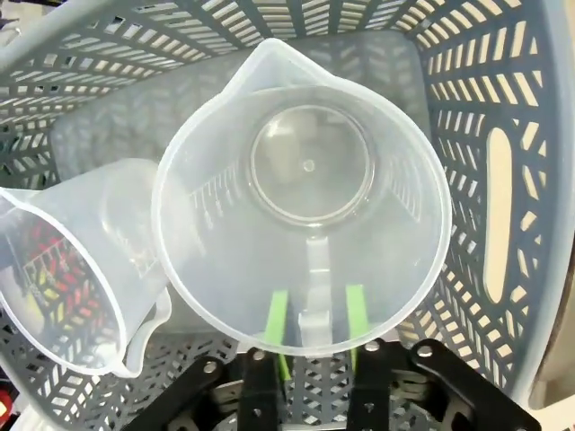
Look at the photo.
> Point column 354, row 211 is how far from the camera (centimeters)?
That's 19.4 cm.
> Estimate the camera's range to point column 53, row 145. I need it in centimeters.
Roughly 21.2 cm.
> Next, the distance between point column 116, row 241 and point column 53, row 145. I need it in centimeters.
Straight line: 16.2 cm.
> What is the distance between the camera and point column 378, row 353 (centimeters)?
Approximately 9.8 cm.
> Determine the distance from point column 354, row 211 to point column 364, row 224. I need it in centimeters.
Roughly 2.3 cm in a straight line.
